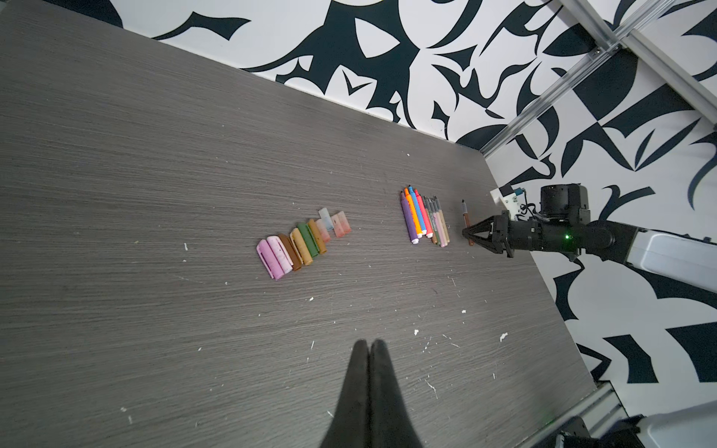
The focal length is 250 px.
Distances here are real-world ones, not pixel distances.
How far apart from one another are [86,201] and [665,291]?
3.525 ft

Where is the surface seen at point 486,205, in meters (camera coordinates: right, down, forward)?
(0.365, -0.024, 0.772)

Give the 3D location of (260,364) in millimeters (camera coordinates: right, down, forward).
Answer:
(-132, 173, 307)

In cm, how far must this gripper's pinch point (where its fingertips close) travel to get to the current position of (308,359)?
28.6

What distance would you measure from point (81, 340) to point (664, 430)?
72.7 cm

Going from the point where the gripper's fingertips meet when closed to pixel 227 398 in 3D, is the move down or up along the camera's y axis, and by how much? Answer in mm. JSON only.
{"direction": "down", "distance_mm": 142}

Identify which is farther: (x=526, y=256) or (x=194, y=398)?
(x=526, y=256)

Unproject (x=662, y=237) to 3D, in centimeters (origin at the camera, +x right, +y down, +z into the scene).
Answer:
(43.1, 3.4, 36.6)

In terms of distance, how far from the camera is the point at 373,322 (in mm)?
406

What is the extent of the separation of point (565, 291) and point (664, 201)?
12.12 inches

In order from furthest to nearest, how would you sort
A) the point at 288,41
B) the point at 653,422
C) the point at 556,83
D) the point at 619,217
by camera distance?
the point at 556,83, the point at 619,217, the point at 288,41, the point at 653,422

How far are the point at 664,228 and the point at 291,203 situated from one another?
0.839 m

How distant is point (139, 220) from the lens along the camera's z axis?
1.035ft

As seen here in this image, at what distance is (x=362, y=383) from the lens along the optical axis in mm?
70

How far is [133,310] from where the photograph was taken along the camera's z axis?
0.902 feet

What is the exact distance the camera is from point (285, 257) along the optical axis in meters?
0.371

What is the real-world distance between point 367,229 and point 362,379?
0.421 meters

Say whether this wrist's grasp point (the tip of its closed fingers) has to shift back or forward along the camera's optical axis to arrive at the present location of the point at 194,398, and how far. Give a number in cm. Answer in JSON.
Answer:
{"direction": "forward", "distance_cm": 17.2}

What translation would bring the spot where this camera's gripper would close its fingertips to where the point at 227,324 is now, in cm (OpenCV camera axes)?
(-17.3, 7.8, 21.6)

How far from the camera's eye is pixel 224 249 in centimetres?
34.8

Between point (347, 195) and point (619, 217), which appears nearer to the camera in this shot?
point (347, 195)

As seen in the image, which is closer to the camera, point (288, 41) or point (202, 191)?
point (202, 191)

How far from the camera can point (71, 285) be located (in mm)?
261

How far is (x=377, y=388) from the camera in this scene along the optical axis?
6.8 cm

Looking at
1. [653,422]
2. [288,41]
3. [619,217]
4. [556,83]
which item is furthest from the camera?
[556,83]

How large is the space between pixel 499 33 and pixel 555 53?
216mm

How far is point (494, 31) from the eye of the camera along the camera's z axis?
61.5 centimetres
